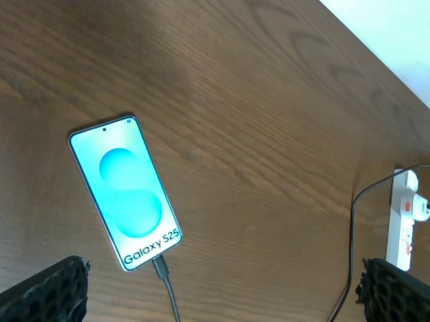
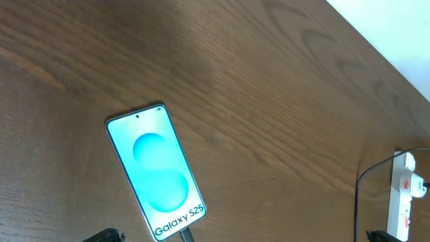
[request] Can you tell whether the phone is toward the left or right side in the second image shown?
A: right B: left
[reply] B
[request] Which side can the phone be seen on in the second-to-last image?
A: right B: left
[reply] B
